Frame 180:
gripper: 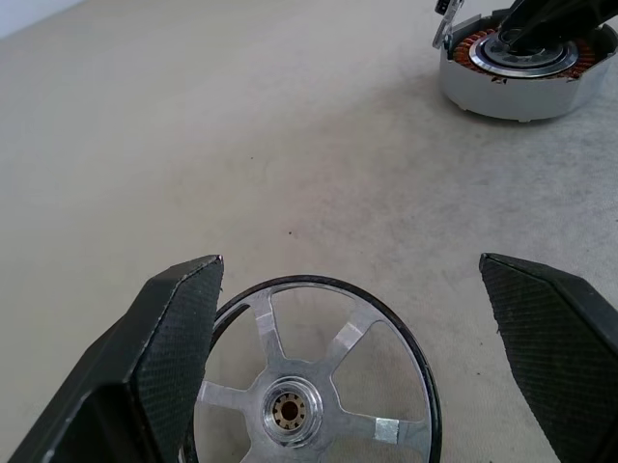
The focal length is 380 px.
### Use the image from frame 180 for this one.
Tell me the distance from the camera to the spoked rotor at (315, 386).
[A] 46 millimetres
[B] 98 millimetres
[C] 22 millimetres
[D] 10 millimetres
[B] 98 millimetres

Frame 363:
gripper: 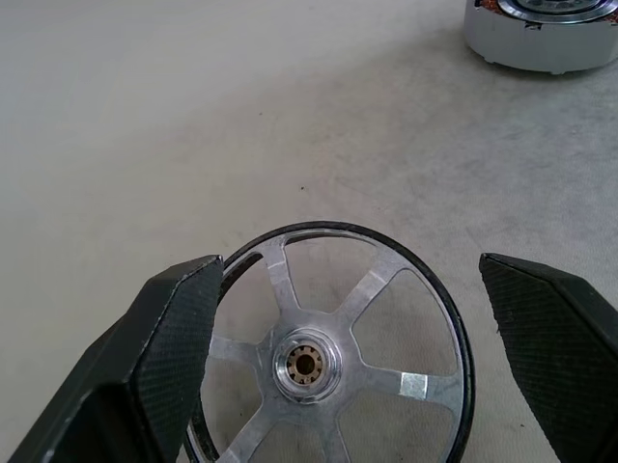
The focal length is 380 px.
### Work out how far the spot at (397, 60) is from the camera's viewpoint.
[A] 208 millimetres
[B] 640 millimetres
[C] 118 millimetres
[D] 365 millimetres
[A] 208 millimetres

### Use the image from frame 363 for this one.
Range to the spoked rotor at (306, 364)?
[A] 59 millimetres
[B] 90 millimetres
[B] 90 millimetres

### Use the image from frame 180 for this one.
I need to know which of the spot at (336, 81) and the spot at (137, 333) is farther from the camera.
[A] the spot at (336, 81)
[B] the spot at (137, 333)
[A] the spot at (336, 81)

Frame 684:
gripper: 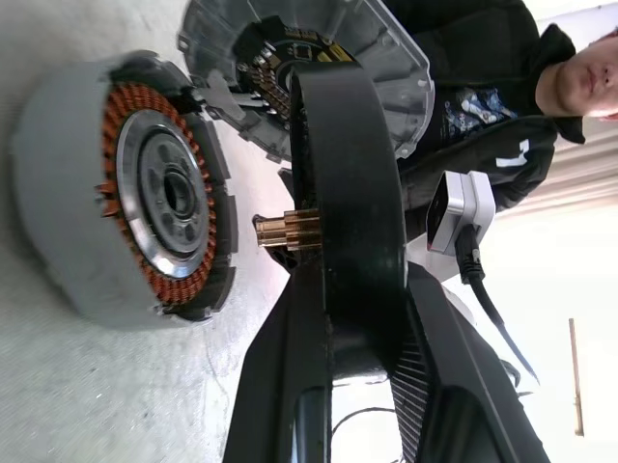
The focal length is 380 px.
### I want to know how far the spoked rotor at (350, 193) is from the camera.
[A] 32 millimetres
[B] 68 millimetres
[B] 68 millimetres

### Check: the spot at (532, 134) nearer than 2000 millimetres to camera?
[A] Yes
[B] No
[A] Yes

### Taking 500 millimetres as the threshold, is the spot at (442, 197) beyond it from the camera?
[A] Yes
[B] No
[B] No

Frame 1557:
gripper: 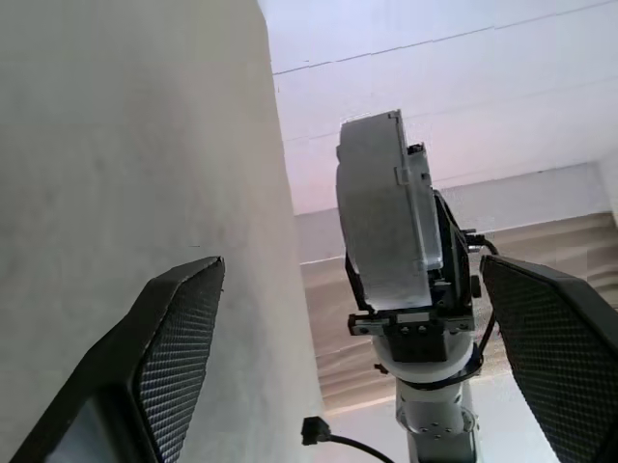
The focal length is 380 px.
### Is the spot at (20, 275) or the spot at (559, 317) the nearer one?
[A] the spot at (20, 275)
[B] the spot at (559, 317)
[B] the spot at (559, 317)

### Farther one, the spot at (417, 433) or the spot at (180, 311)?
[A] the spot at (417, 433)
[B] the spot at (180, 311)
[A] the spot at (417, 433)

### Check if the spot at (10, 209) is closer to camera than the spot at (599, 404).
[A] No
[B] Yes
[A] No

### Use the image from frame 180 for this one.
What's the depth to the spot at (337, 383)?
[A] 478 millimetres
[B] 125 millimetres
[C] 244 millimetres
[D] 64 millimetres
[B] 125 millimetres

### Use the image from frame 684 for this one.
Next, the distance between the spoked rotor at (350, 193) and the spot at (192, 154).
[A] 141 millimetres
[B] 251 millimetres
[A] 141 millimetres

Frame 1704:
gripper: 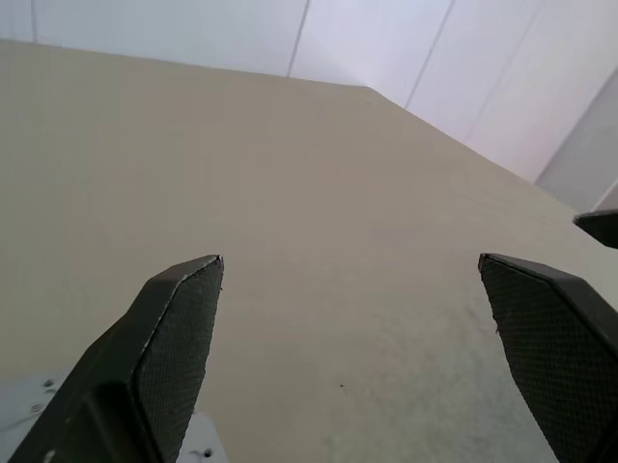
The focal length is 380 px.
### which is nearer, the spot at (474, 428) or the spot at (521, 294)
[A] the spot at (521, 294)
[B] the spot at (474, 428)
[A] the spot at (521, 294)

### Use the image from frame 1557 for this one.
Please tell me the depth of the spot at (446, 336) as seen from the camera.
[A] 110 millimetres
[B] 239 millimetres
[B] 239 millimetres

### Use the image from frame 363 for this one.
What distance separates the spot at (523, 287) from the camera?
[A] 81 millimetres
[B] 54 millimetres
[A] 81 millimetres

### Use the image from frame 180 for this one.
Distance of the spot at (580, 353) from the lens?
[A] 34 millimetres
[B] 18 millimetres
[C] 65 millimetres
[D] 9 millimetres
[C] 65 millimetres

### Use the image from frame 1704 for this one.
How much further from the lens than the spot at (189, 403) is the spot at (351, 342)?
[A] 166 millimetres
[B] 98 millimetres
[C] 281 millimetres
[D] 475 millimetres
[A] 166 millimetres

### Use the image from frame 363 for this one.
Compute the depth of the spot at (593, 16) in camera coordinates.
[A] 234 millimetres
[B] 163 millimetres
[B] 163 millimetres

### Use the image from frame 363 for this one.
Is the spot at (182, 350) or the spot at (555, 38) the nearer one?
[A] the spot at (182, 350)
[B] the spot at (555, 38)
[A] the spot at (182, 350)

